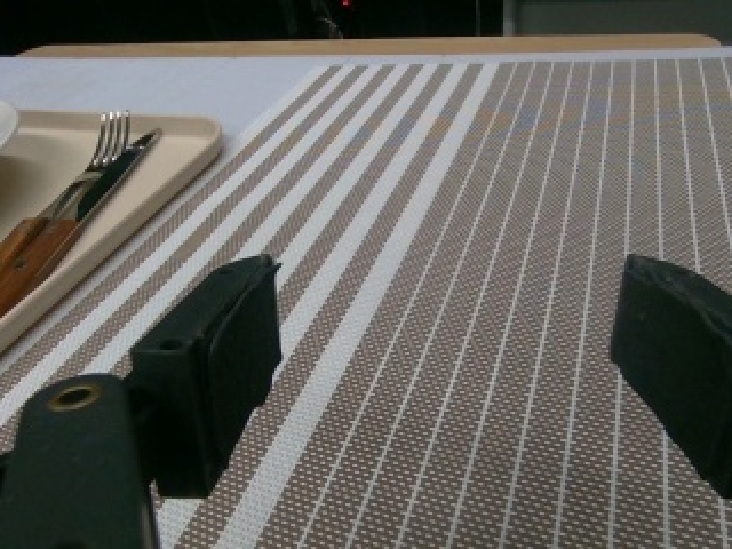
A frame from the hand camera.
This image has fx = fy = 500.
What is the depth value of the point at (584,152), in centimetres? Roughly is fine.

About 25 centimeters

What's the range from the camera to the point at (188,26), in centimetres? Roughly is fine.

About 143 centimeters

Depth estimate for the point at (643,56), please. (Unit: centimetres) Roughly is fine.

About 31 centimeters

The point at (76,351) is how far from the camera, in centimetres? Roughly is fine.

About 21 centimeters

